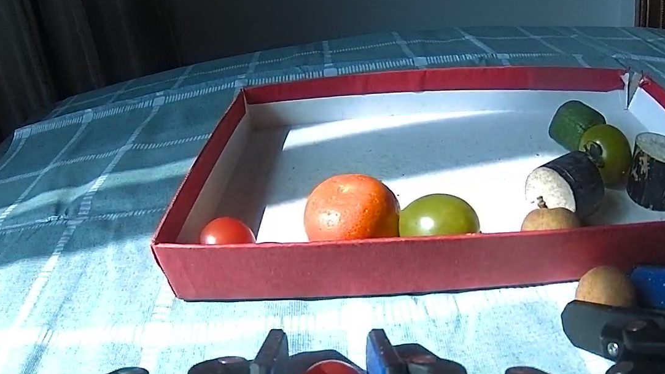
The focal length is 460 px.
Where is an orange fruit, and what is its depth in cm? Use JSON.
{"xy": [352, 208], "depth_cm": 19.4}
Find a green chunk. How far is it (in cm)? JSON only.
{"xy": [576, 123], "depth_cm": 25.0}
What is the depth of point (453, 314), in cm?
18.2
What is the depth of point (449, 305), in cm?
18.6
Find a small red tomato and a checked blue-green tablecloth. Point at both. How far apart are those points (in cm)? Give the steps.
Small red tomato: pixel (227, 231), depth ≈ 20.6 cm
Checked blue-green tablecloth: pixel (66, 208), depth ≈ 29.3 cm
Gap across the image ≈ 14.4 cm
Depth gap = 29.3 − 20.6 = 8.7 cm
Total distance = √(gap across the image² + depth gap²) = √(14.4² + 8.7²) = 16.8 cm
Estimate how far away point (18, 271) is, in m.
0.242
